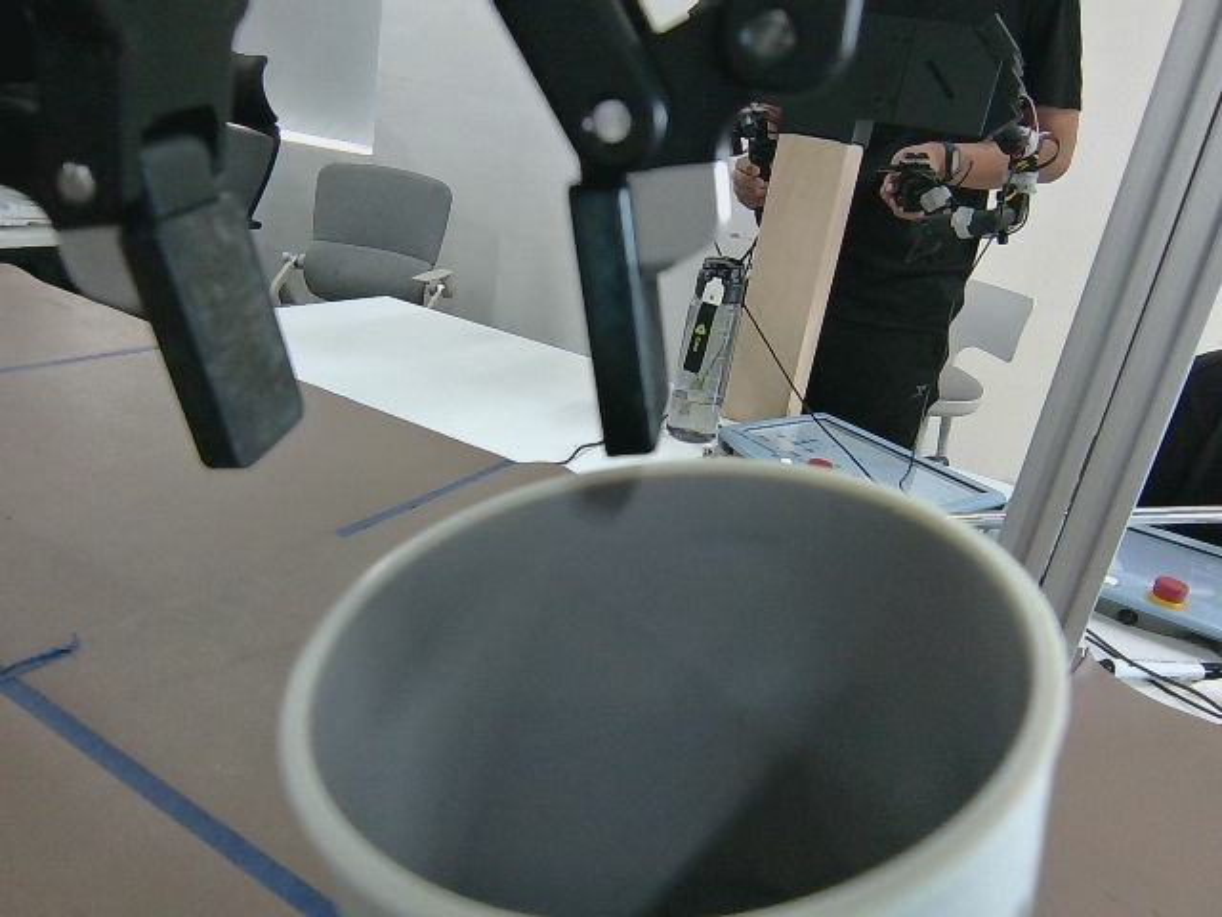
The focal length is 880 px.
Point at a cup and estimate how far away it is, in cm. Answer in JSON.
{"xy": [676, 688], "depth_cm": 14.7}
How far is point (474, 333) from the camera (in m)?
1.525
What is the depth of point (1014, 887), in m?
0.087
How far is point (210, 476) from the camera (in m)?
0.624
